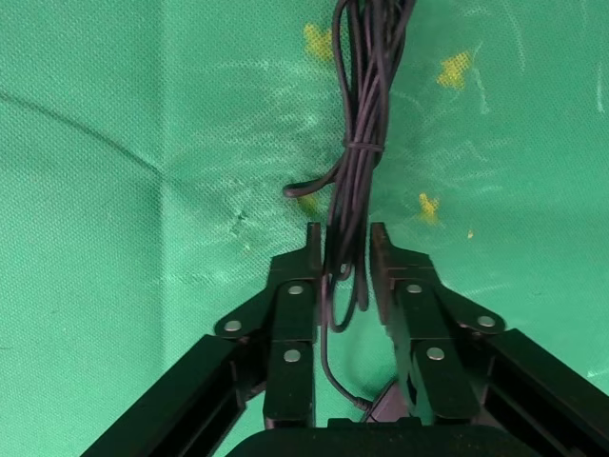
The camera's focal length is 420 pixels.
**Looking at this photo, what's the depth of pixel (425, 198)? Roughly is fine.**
18cm

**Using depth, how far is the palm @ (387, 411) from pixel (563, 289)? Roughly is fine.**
11cm

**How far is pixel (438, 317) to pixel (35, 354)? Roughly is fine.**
17cm

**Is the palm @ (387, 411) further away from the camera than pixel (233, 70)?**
yes

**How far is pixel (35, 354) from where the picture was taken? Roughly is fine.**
18cm

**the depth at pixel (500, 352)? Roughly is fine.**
9cm

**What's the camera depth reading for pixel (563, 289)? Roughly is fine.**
21cm

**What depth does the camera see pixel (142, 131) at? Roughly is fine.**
16cm

